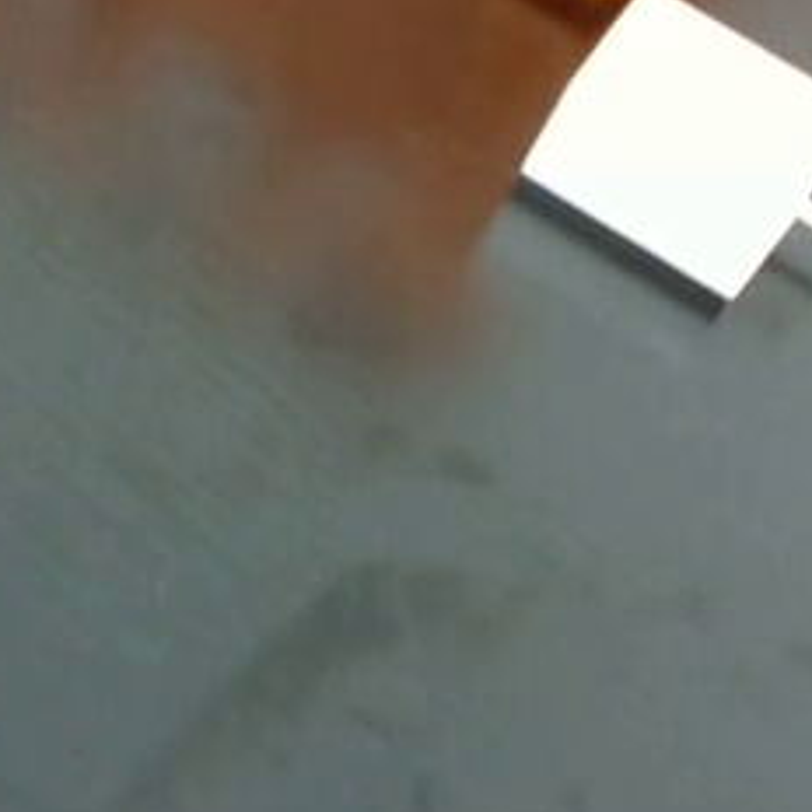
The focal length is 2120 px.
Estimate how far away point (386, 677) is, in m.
0.371
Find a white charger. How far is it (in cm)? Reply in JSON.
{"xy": [691, 141], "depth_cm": 43.7}
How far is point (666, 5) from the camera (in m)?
0.452
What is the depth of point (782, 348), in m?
0.451
